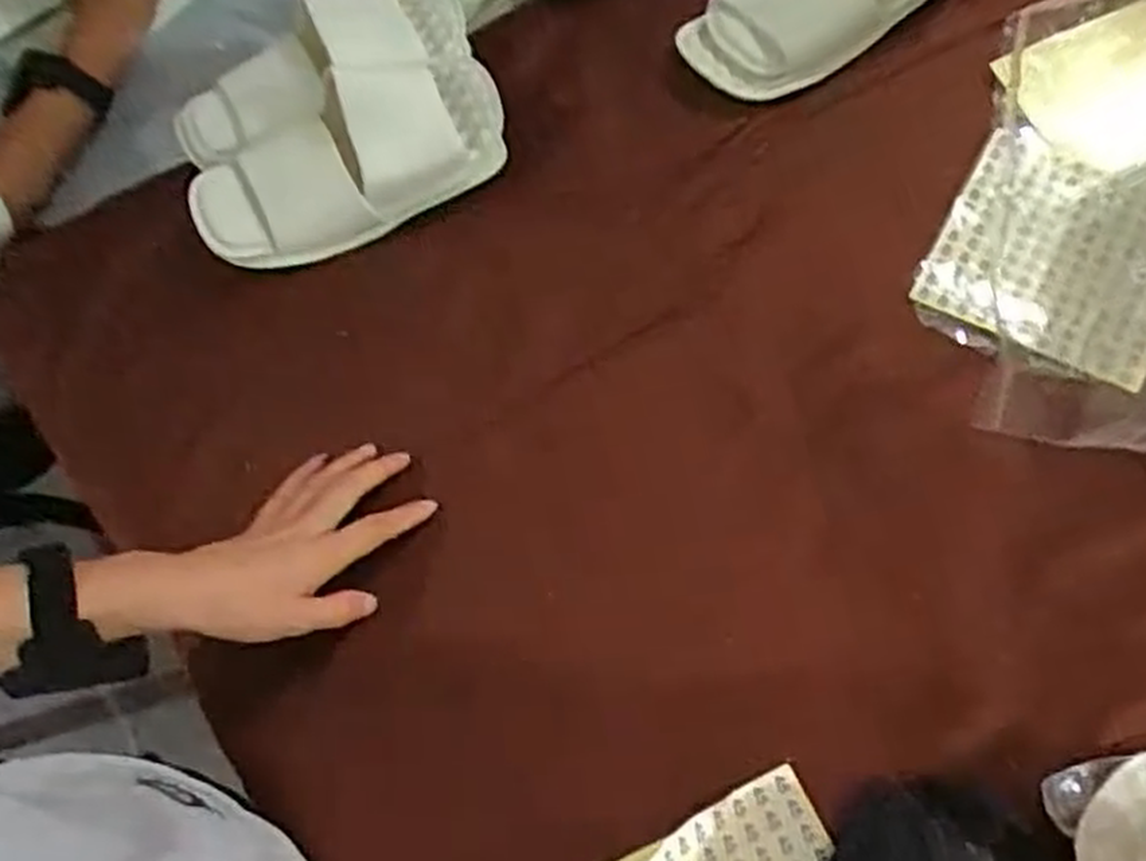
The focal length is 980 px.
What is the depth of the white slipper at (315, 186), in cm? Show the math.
Opposite edges: (199, 236), (501, 107)
Physical span across the view: about 24.2 cm
Span in pixels = sqrt((501 - 199)^2 + (236 - 107)^2) = 328 px
Distance from the camera = focal length * physical span / span in pixels = 980 * 24.2 / 328 = 72.3 cm
